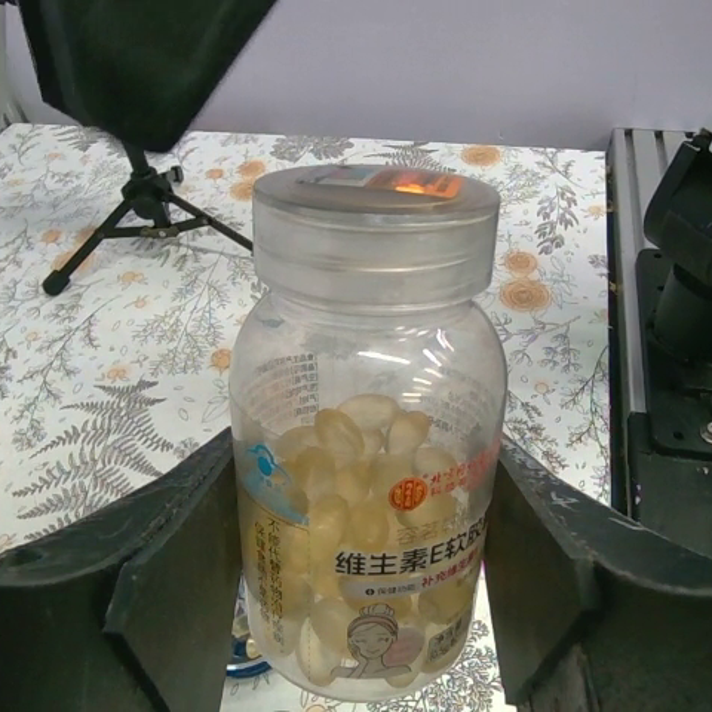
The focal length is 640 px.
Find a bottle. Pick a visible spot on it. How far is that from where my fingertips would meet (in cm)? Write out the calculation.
Where the fingertips would meet: at (362, 443), depth: about 14.9 cm
Bottle: at (367, 371), depth: about 9.6 cm
Forward = object depth - fingertip depth = 9.6 - 14.9 = -5.3 cm
Right of the fingertips: about 0.1 cm
Down from the fingertips: about -1.7 cm
Straight-line distance = sqrt(forward^2 + right^2 + down^2) = sqrt((-5.3)^2 + 0.1^2 + (-1.7)^2) = 5.6 cm
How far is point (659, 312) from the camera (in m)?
0.44
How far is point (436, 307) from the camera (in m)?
0.10
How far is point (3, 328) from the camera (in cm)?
52.9
